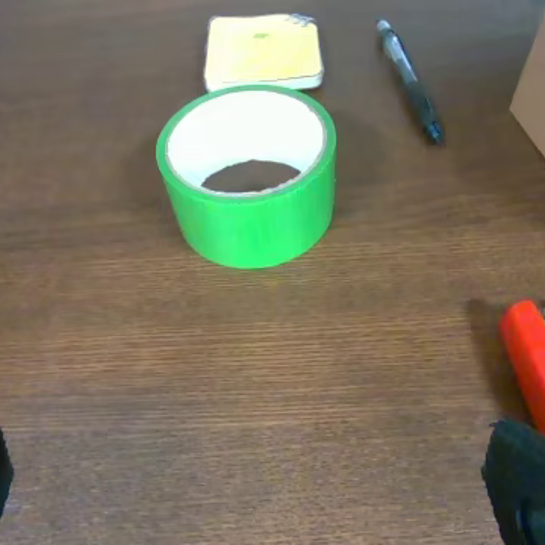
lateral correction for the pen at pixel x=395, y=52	Right.
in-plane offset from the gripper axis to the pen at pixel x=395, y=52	Right 9.9 cm and up 6.1 cm.
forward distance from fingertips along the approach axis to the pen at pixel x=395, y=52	30.6 cm.
